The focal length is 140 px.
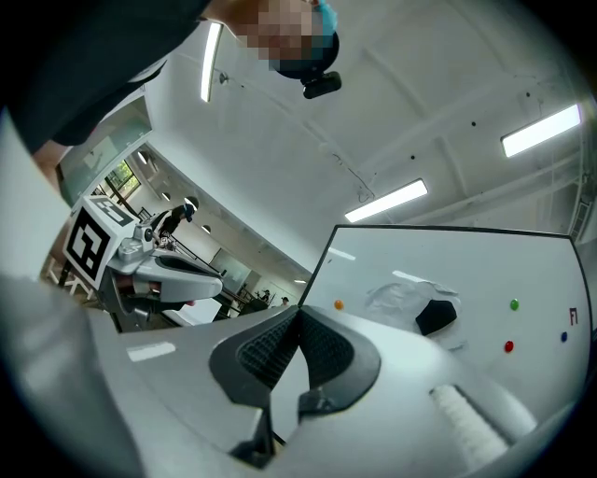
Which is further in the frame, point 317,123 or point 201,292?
point 317,123

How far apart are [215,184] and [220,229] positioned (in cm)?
279.1

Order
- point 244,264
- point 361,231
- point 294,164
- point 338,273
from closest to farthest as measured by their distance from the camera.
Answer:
point 338,273, point 361,231, point 294,164, point 244,264

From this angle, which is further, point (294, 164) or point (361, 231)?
point (294, 164)

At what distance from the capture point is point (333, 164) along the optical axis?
2446 mm

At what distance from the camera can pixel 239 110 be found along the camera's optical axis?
2.24 metres

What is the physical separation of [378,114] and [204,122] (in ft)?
12.43

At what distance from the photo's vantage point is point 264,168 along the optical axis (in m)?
3.19

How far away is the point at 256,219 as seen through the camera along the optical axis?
3.38m

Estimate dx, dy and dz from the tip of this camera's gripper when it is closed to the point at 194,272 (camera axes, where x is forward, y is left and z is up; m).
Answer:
(0.037, 0.121, 0.009)

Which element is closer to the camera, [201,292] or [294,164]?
[201,292]

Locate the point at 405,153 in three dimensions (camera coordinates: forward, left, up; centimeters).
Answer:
(169.7, -161.3, 127.1)

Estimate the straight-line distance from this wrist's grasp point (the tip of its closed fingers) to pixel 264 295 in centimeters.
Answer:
600.5

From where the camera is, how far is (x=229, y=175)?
3101 millimetres

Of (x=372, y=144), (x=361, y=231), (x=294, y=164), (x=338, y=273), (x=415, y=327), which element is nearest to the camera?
(x=415, y=327)

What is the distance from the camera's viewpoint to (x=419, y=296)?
0.33 metres

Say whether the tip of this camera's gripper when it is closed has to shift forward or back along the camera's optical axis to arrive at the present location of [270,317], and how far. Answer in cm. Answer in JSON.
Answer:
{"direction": "back", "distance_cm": 2.5}

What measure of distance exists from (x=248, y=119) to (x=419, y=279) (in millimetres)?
3591

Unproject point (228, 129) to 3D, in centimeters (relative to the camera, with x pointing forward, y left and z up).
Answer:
(269.7, 174.9, 257.0)

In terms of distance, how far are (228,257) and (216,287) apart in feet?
20.42

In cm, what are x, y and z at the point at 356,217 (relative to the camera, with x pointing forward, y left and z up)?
(214.8, -89.4, 30.1)

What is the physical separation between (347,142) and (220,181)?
287.7 cm

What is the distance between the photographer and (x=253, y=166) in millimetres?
3188

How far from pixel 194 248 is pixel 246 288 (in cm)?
285.3

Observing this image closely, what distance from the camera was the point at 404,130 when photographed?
4.789 feet

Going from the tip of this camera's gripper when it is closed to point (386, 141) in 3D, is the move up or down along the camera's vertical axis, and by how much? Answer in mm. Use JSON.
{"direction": "up", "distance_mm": 1500}

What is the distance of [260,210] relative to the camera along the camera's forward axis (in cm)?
347.4
